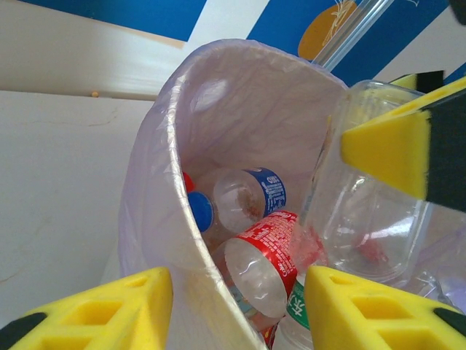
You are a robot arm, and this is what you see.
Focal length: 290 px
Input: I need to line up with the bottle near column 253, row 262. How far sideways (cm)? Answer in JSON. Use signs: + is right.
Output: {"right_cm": 1.0}
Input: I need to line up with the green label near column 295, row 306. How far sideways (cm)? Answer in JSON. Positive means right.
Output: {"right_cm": 3.5}
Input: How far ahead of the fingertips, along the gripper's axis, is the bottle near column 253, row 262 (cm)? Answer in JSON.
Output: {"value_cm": 6.9}
